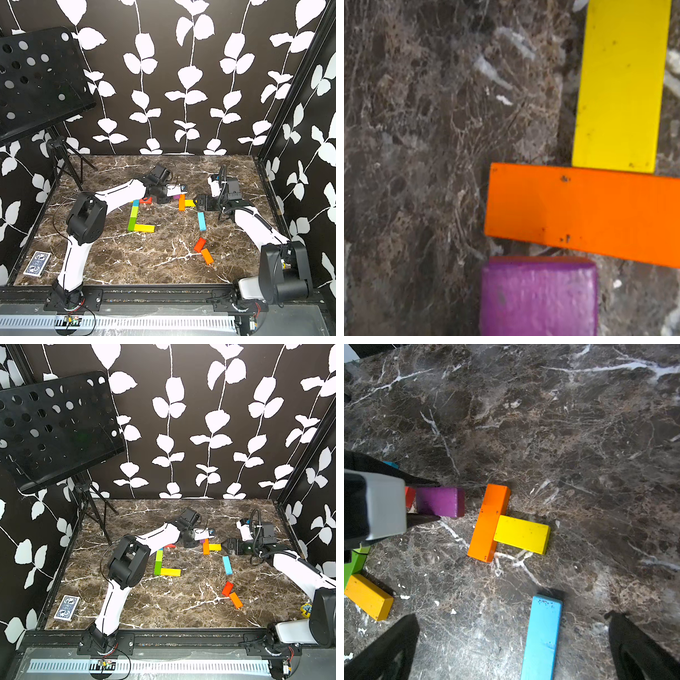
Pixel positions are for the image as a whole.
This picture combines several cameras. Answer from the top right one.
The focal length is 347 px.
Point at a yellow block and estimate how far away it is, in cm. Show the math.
Location: (622, 80)
Edges: (580, 74), (663, 82)
Span in pixels = √((663 - 580)² + (82 - 74)²) = 83 px
Physical span ≈ 3.0 cm
Depth = focal length × physical span / span in pixels = 347 × 3.0 / 83 = 12.5 cm
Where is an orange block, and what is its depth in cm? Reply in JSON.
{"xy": [608, 216], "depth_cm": 12.6}
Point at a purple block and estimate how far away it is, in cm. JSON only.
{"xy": [539, 326], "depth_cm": 8.7}
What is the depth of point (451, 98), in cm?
16.8
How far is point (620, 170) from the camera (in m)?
0.126
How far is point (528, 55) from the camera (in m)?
0.154
